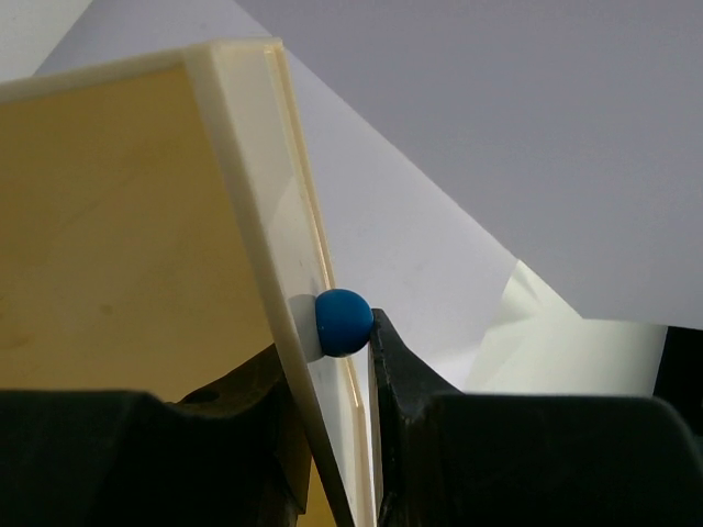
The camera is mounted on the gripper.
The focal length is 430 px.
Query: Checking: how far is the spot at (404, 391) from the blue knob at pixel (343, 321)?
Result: 1.9 inches.
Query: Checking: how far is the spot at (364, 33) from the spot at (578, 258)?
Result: 23.1 inches.
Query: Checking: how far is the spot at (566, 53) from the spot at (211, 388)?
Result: 20.4 inches.
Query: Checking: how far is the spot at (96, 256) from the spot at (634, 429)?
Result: 7.2 inches.
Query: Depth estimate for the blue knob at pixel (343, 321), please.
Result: 4.8 inches.
